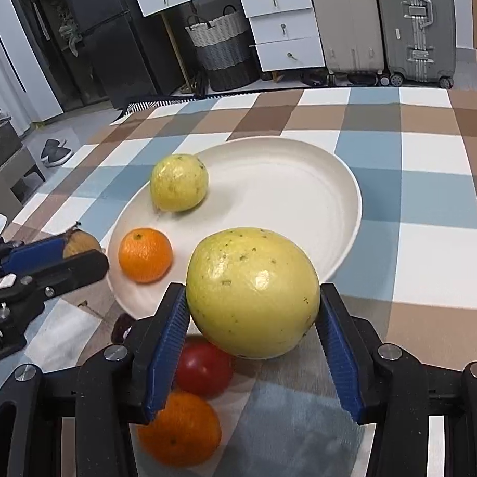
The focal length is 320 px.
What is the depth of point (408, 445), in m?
0.045
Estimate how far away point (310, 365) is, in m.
0.194
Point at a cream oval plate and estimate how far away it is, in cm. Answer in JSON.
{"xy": [292, 188], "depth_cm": 32.6}
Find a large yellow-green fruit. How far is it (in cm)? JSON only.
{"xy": [252, 284], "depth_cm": 10.8}
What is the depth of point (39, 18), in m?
2.456
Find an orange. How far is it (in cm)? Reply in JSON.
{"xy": [182, 437], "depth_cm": 14.4}
